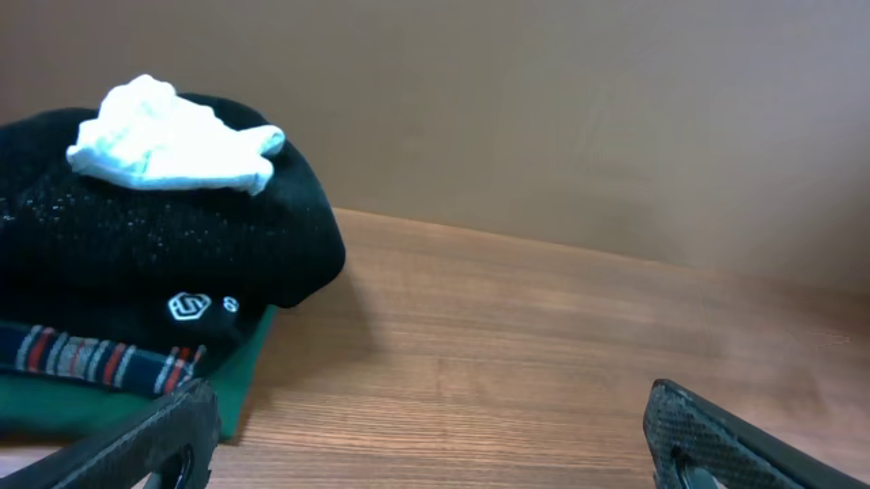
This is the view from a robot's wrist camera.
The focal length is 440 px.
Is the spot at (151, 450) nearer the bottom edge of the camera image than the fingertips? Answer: yes
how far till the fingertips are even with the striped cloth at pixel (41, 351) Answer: ~13.1 cm
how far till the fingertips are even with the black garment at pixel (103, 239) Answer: ~14.6 cm
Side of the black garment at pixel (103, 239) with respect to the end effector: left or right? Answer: left
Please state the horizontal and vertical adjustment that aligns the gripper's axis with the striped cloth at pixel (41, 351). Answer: left by 23.0 cm, down by 9.6 cm
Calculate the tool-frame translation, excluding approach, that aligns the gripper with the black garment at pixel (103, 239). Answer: left by 18.2 cm, down by 3.1 cm
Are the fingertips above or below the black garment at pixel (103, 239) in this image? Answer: below
